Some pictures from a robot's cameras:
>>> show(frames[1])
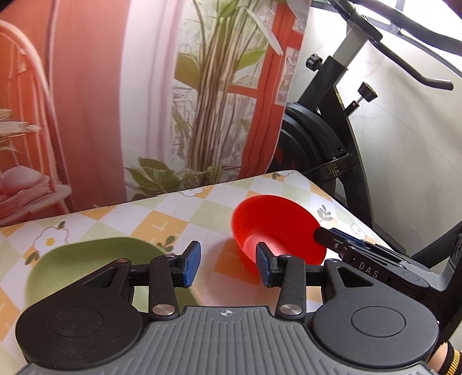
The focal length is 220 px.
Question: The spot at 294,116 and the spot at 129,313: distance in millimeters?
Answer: 652 mm

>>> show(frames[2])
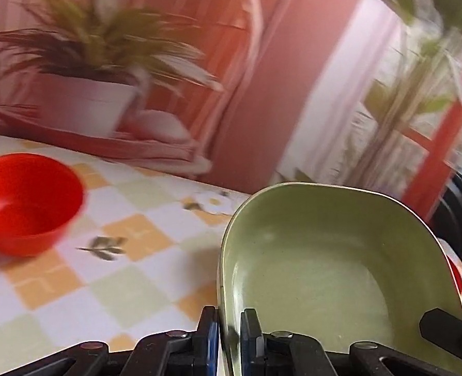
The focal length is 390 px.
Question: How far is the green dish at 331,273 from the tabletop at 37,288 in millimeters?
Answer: 239 mm

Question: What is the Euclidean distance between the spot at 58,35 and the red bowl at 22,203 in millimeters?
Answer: 233 mm

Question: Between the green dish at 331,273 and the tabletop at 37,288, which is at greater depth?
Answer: The tabletop

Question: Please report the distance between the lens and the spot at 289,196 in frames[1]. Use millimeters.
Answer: 375 mm

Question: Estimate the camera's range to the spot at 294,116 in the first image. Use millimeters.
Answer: 597 mm

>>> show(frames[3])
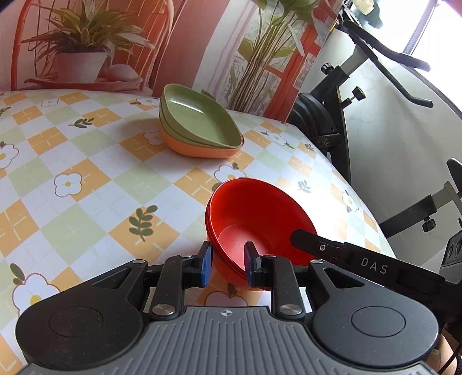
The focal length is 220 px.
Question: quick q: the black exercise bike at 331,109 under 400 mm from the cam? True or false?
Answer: False

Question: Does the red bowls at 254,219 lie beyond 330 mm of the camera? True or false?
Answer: False

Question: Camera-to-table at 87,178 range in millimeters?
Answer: 229 mm

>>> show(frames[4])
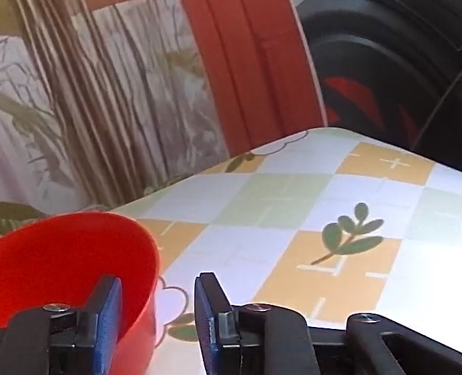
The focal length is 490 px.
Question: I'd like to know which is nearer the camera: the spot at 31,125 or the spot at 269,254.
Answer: The spot at 269,254

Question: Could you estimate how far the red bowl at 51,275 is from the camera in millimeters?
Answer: 207 mm

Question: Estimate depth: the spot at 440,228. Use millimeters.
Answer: 235 mm

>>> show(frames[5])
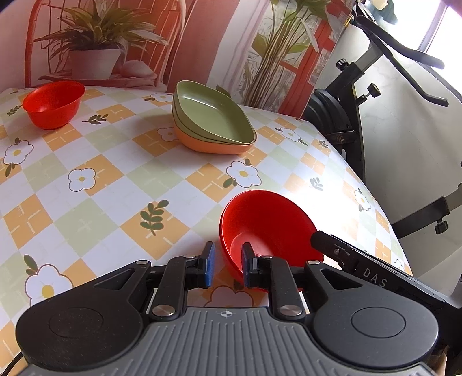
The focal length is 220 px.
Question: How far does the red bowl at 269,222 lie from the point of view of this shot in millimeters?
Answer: 233 mm

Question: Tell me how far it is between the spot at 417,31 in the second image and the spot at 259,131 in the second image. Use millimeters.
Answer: 320 mm

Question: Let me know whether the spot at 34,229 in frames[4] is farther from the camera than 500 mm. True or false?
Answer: False

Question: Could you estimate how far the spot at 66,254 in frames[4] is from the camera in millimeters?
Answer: 206 mm

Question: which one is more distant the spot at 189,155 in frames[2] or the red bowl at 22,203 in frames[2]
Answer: The spot at 189,155 in frames[2]

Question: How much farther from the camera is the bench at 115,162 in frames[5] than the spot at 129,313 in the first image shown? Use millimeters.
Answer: 212 mm

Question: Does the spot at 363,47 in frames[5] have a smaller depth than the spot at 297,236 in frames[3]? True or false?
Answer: False

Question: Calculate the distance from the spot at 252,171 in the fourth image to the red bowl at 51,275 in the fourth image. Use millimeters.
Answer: 164 mm

